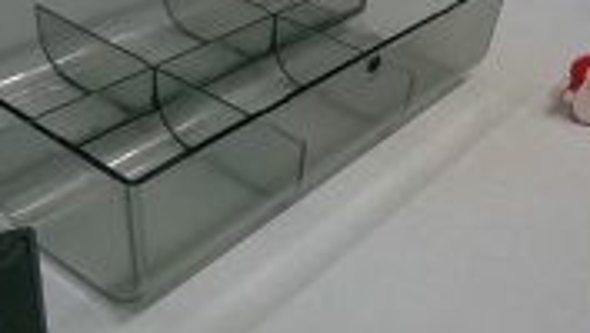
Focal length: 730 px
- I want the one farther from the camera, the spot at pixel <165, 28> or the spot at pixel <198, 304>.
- The spot at pixel <165, 28>
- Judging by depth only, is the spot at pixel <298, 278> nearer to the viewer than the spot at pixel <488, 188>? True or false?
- True
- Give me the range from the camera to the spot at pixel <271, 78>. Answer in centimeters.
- 27.7 cm
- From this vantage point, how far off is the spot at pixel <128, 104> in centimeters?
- 23.7 cm
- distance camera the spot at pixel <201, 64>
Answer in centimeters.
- 25.2 cm
